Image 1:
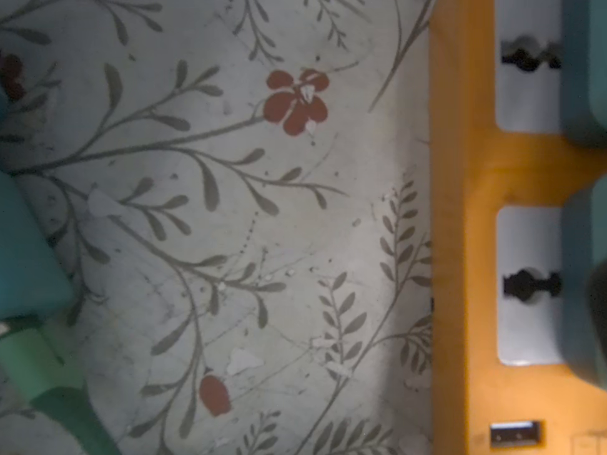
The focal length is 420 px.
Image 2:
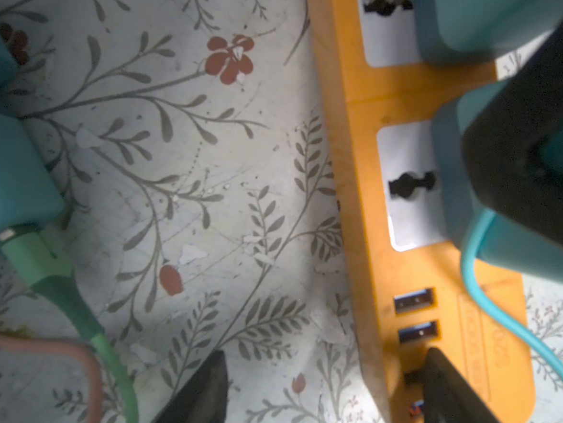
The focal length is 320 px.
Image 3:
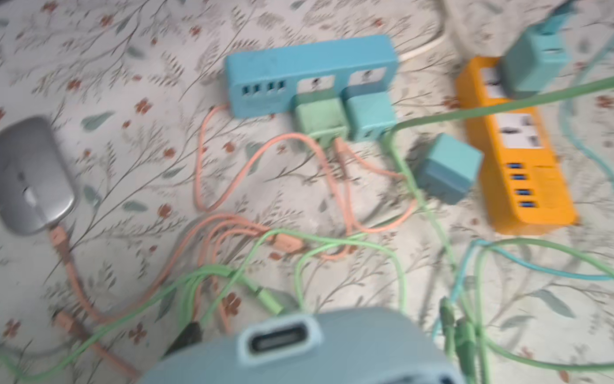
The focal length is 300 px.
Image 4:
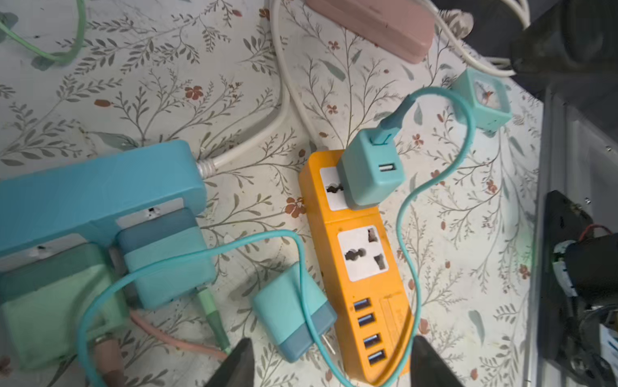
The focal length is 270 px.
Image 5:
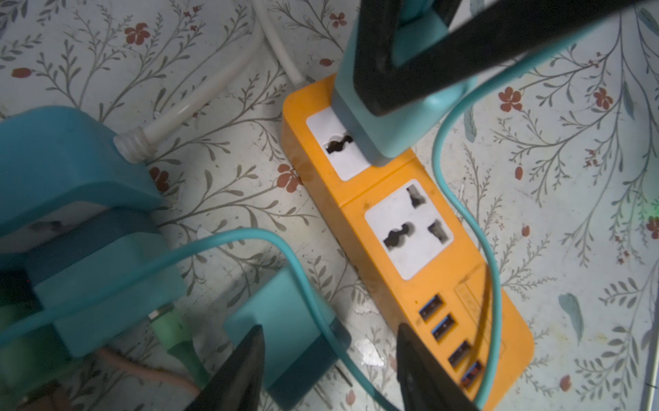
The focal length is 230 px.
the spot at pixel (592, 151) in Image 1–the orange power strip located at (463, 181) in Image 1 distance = 3.0 cm
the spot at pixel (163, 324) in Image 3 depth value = 22.1 cm
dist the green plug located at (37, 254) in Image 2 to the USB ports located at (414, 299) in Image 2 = 11.3 cm
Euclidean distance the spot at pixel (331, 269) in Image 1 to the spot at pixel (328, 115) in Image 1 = 4.1 cm
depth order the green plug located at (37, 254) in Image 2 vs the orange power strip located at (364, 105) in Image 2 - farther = the green plug
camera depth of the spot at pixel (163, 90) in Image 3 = 29.3 cm
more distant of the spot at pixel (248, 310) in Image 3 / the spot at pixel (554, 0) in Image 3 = the spot at pixel (554, 0) in Image 3
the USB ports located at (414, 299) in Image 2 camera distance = 9.3 cm
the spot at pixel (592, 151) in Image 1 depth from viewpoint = 8.5 cm
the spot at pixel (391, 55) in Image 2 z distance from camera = 8.5 cm
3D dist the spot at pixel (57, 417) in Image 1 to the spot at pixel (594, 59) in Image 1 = 13.3 cm
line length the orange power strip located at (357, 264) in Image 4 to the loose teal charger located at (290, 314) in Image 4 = 5.6 cm
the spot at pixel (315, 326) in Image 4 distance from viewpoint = 17.2 cm
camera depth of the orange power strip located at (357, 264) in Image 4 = 19.2 cm
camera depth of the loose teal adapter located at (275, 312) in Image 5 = 10.0 cm
